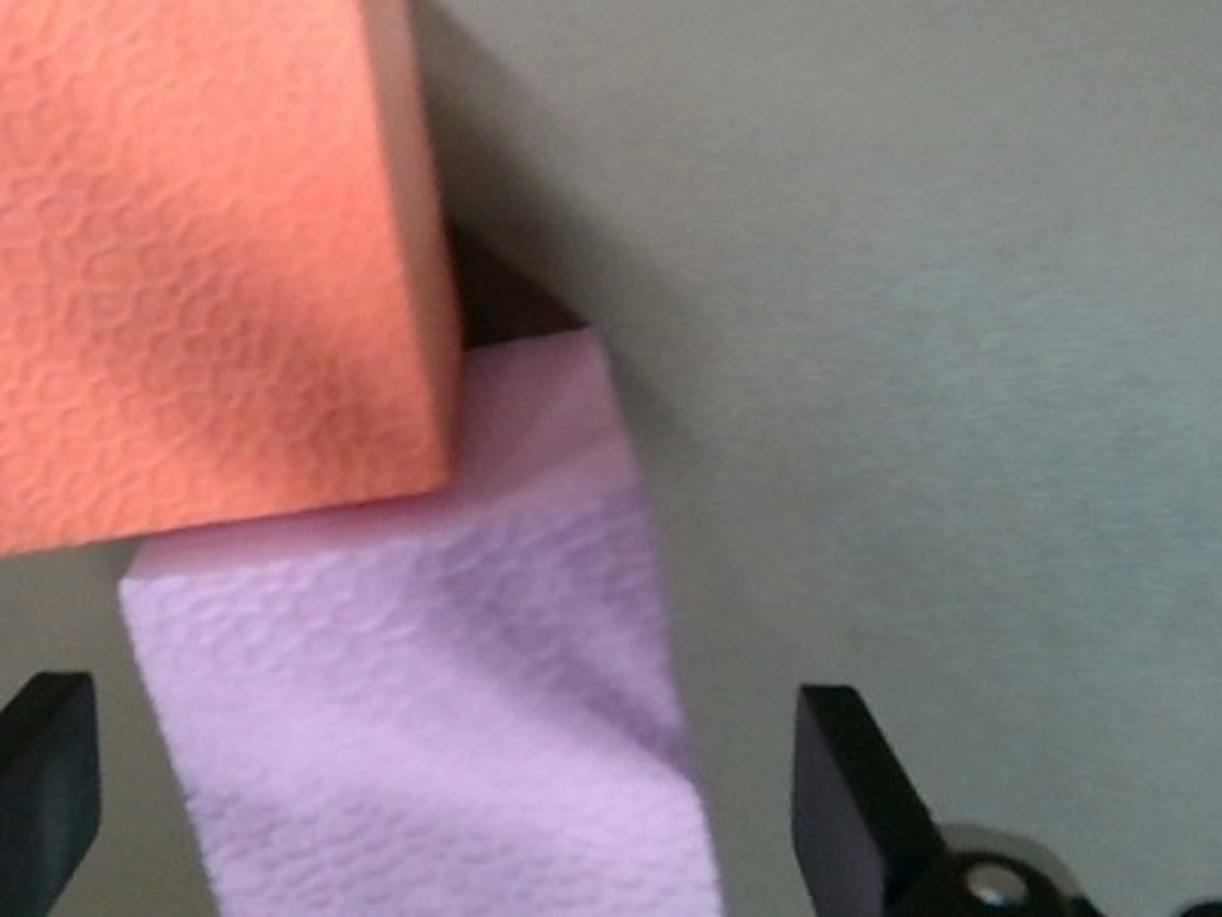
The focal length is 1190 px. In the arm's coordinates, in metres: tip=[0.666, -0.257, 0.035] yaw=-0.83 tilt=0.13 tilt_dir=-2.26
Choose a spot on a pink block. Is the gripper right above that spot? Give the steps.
Pink block: pixel (423, 741)
Going straight down, the gripper lands at: (448, 745)
Offset right in the picture ~ -0.001 m
Offset up in the picture ~ 0.018 m
Picture right, in the arm's axes = (cos(yaw), sin(yaw)) = (cos(-0.83), sin(-0.83)) = (0.675, -0.738)
Picture up, in the arm's axes = (-sin(yaw), cos(yaw)) = (0.738, 0.675)
Move = offset right * picture right + offset up * picture up = -0.001 * (0.675, -0.738) + 0.018 * (0.738, 0.675) = (0.013, 0.013) m
Goal = tip + move = (0.666, -0.257) + (0.013, 0.013) = (0.679, -0.244) m
Length of the move = sqrt(0.013**2 + 0.013**2) = 0.018 m
Lined up (within 0.02 m)? 0.018 < 0.02, so yes
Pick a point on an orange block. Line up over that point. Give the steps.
Orange block: pixel (120, 285)
Going straight down, the gripper lands at: (448, 745)
Offset right in the picture ~ -0.030 m
Offset up in the picture ~ 0.072 m
Picture right, in the arm's axes = (cos(yaw), sin(yaw)) = (cos(-0.83), sin(-0.83)) = (0.675, -0.738)
Picture up, in the arm's axes = (-sin(yaw), cos(yaw)) = (0.738, 0.675)
Move = offset right * picture right + offset up * picture up = -0.030 * (0.675, -0.738) + 0.072 * (0.738, 0.675) = (0.033, 0.071) m
Goal = tip + move = (0.666, -0.257) + (0.033, 0.071) = (0.699, -0.186) m
Length of the move = sqrt(0.033**2 + 0.071**2) = 0.078 m
Lined up before the move (within 0.02 m)? 0.078 >= 0.02, so no
